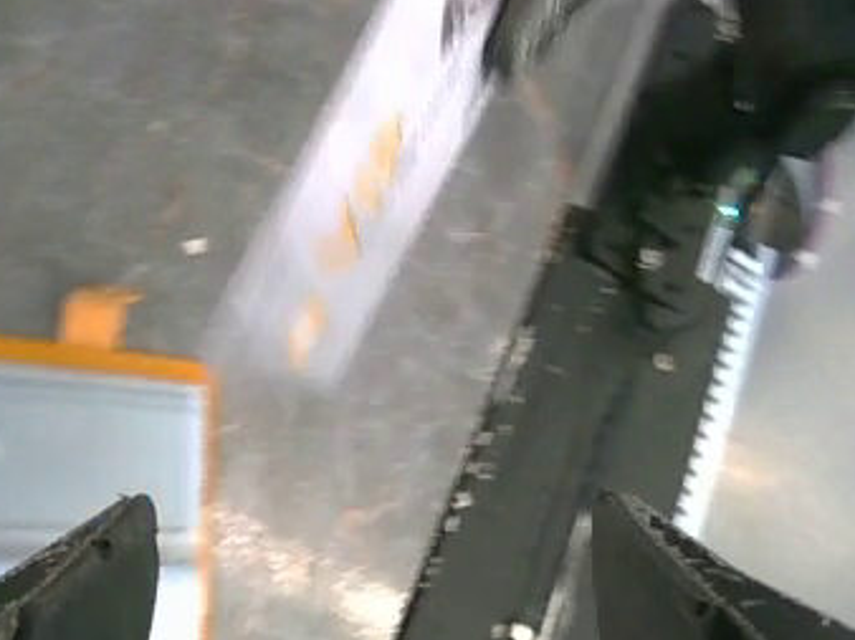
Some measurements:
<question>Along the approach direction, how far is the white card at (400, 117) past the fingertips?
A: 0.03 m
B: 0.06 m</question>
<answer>B: 0.06 m</answer>
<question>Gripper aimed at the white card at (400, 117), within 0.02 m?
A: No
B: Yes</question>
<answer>A: No</answer>
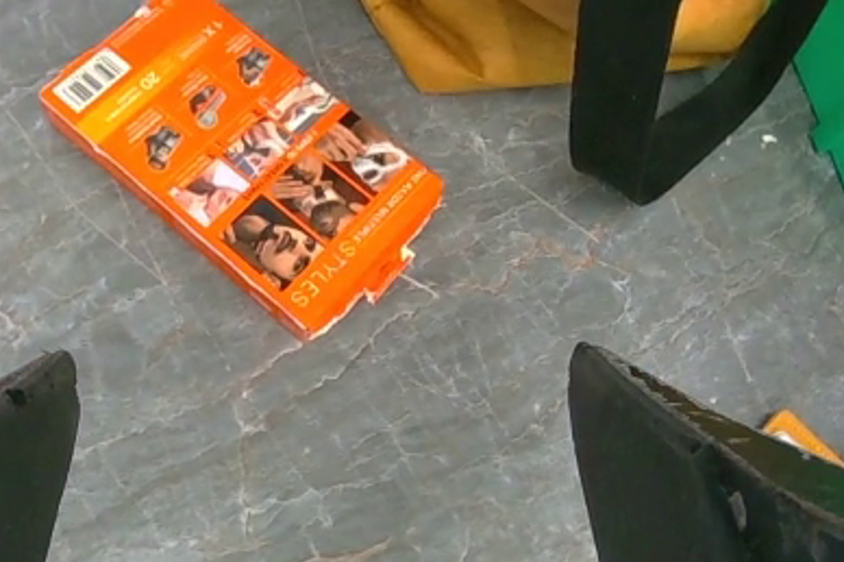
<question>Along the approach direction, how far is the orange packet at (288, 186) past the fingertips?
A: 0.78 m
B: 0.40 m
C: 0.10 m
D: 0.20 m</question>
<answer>D: 0.20 m</answer>
